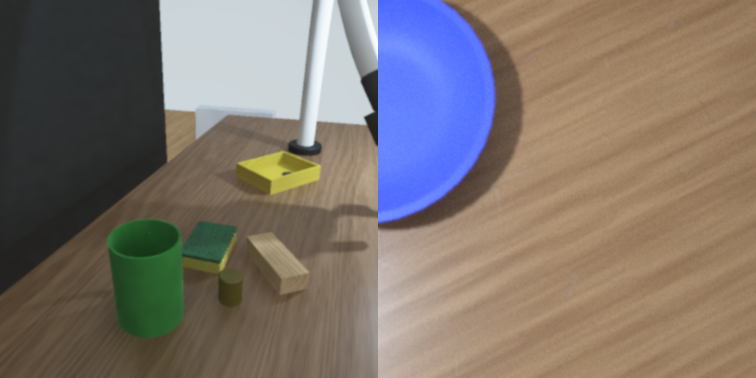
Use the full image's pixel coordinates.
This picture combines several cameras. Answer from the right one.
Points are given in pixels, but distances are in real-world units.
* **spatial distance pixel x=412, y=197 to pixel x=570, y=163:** 5.8 cm
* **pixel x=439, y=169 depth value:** 22.7 cm
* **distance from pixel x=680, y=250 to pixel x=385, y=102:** 11.6 cm
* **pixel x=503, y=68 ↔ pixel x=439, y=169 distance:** 4.8 cm
